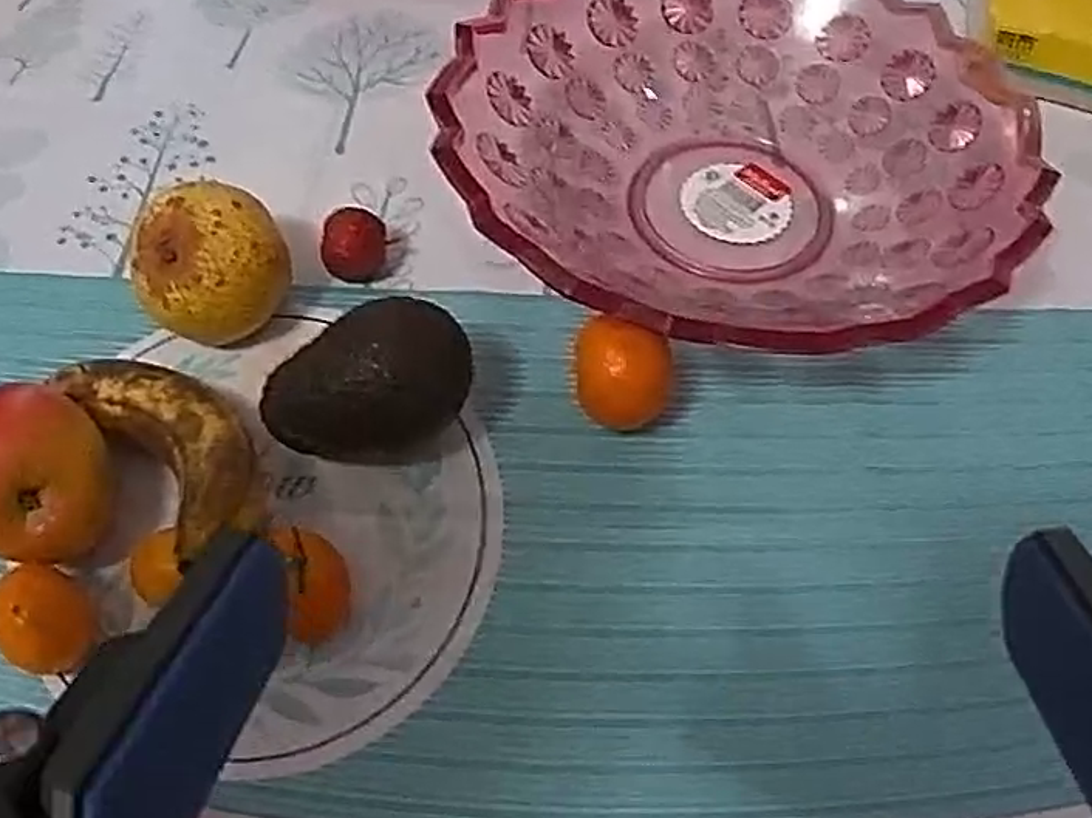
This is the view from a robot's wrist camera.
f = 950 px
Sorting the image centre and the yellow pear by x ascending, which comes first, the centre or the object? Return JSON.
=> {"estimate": "the object"}
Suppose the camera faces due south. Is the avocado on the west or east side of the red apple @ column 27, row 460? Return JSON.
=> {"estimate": "west"}
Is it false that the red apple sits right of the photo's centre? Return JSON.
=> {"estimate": "yes"}
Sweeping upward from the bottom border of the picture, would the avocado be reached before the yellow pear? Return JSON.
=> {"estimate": "yes"}
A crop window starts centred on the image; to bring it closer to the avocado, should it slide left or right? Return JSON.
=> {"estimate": "left"}
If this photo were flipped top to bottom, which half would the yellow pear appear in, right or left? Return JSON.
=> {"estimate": "left"}
